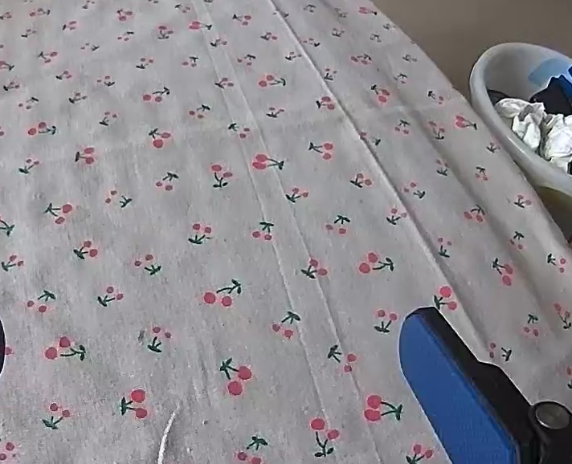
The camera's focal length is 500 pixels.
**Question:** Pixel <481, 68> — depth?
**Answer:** The camera sees pixel <481, 68> at a depth of 39.7cm.

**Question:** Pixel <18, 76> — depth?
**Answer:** The camera sees pixel <18, 76> at a depth of 29.7cm.

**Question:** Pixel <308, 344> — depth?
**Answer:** The camera sees pixel <308, 344> at a depth of 22.1cm.

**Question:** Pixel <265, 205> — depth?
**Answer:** The camera sees pixel <265, 205> at a depth of 26.3cm.

